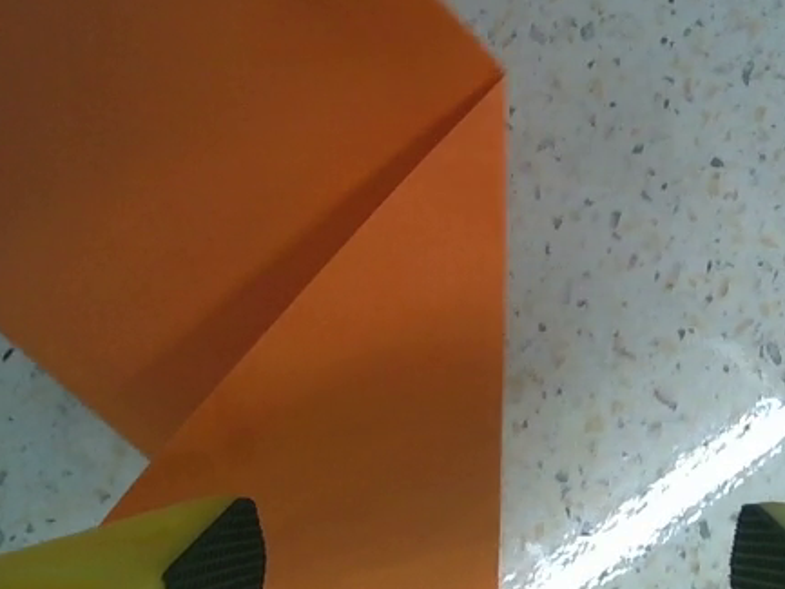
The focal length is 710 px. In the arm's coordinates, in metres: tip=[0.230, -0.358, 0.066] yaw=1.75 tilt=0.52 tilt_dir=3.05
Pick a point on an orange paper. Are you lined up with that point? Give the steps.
Orange paper: pixel (207, 171)
Where the gripper would land: (477, 489)
Offset right in the picture ≈ -0.041 m
Offset up in the picture ≈ 0.050 m
Picture right, in the arm's axes = (cos(yaw), sin(yaw)) = (cos(1.75), sin(1.75)) = (-0.178, 0.984)
Picture up, in the arm's axes = (-sin(yaw), cos(yaw)) = (-0.984, -0.178)
Move = offset right * picture right + offset up * picture up = -0.041 * (-0.178, 0.984) + 0.050 * (-0.984, -0.178) = (-0.042, -0.049) m
New position = tip + move = (0.230, -0.358) + (-0.042, -0.049) = (0.188, -0.407) m
Length of the move = sqrt((-0.042)^2 + (-0.049)^2) = 0.065 m
Lined up (within 0.02 m)? 0.065 >= 0.02, so no
